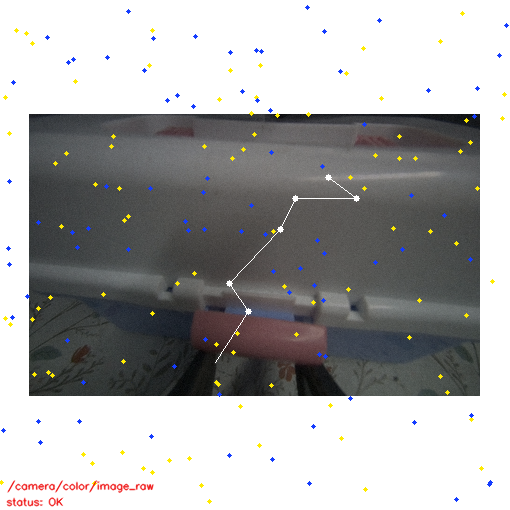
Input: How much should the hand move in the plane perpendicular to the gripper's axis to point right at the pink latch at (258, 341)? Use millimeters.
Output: right by 2 mm / up by 36 mm
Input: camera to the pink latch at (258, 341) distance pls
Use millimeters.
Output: 57 mm
